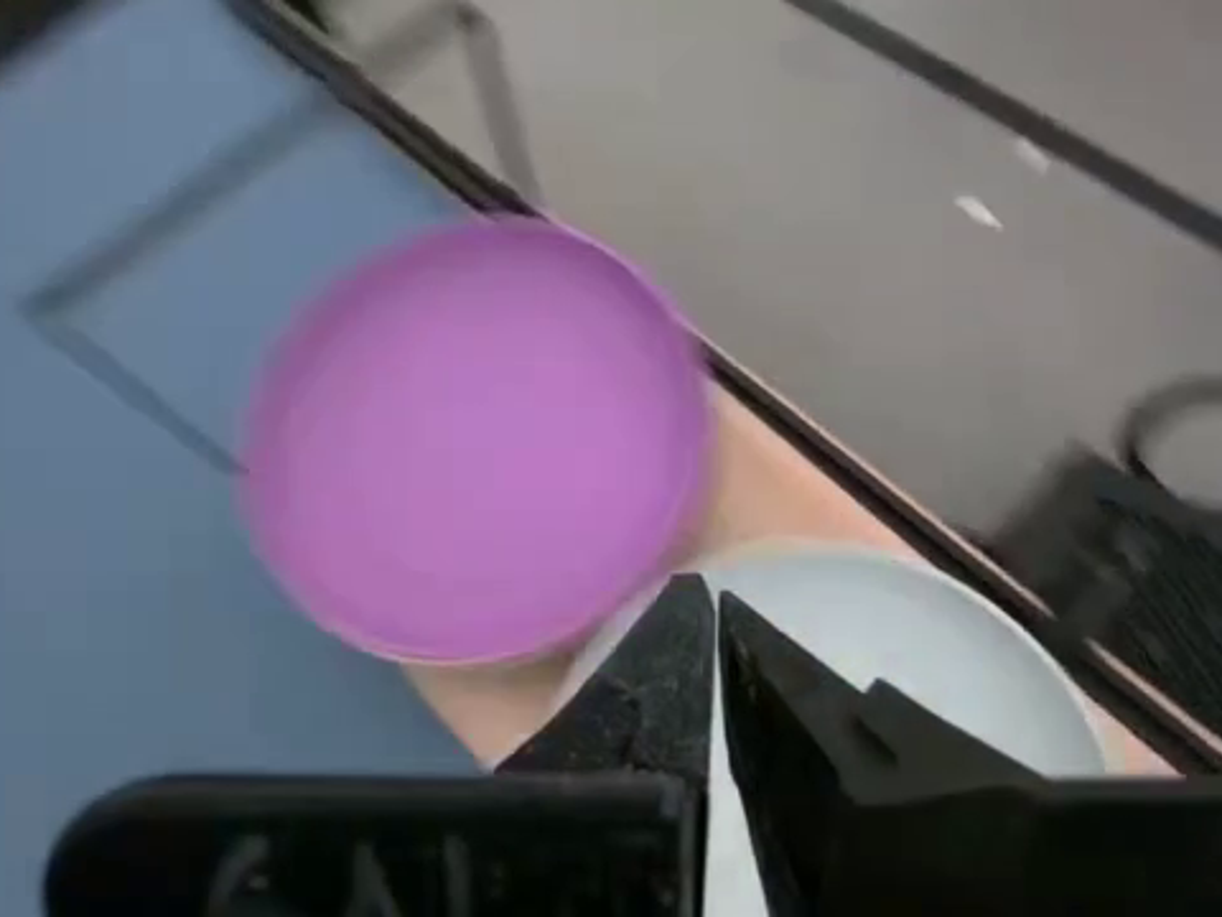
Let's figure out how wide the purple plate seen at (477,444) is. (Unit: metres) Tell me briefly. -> For the purple plate seen at (477,444), the width is 0.19 metres.
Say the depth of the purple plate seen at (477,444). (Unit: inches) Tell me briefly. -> The camera is separated from the purple plate seen at (477,444) by 14 inches.
